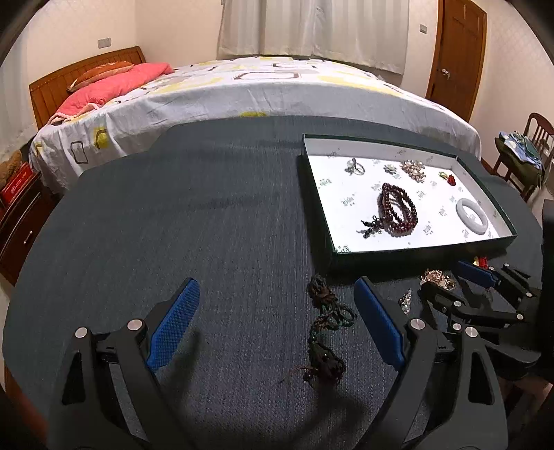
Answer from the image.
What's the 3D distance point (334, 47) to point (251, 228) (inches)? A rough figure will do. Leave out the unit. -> 74
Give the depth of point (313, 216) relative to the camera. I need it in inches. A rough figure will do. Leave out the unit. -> 9
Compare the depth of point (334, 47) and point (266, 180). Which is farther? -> point (334, 47)
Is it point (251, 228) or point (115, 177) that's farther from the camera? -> point (115, 177)
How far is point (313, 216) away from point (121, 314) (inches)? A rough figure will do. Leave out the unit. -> 9
